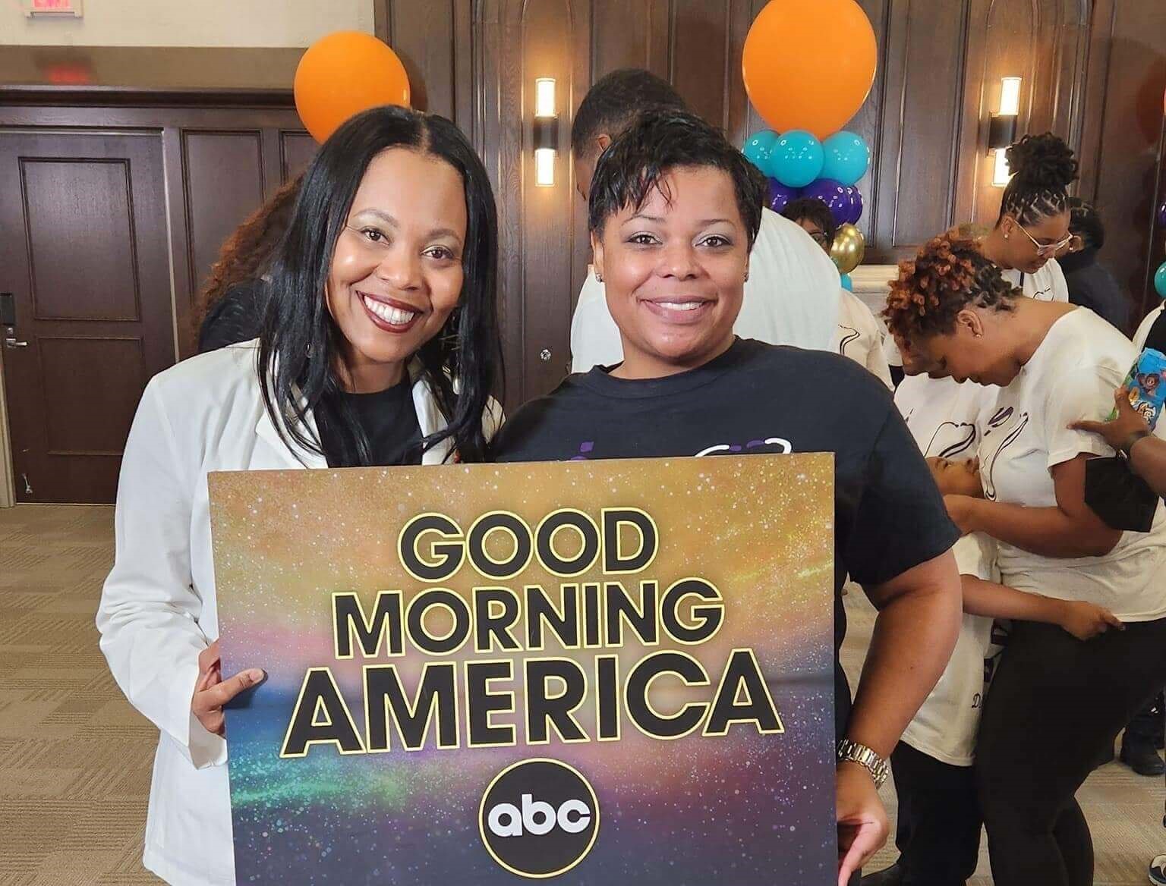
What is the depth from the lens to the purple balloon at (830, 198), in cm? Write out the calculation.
Edge pixels: (814, 181), (858, 219)
Physical size across the line of sight ≈ 27.2 cm
Apparent size = √((858 − 814)² + (219 − 181)²) = 58 px
Focal length ≈ 920 px
Depth = focal length × physical size / apparent size = 920 × 27.2 / 58 = 431.4 cm
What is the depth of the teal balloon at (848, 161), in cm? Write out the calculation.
Edge pixels: (845, 130), (845, 185)
Physical size across the line of sight ≈ 25.4 cm
Apparent size = 185 − 130 = 55 px
Depth = focal length × physical size / apparent size = 920 × 25.4 / 55 = 424.9 cm
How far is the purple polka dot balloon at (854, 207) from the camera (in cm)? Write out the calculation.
Edge pixels: (853, 185), (854, 224)
Physical size across the line of sight ≈ 18.8 cm
Apparent size = √((854 − 853)² + (224 − 185)²) = 39 px
Depth = focal length × physical size / apparent size = 920 × 18.8 / 39 = 443.5 cm
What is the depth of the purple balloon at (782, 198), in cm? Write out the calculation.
Edge pixels: (776, 180), (776, 213)
Physical size across the line of sight ≈ 15.1 cm
Apparent size = 213 − 180 = 33 px
Depth = focal length × physical size / apparent size = 920 × 15.1 / 33 = 421.0 cm
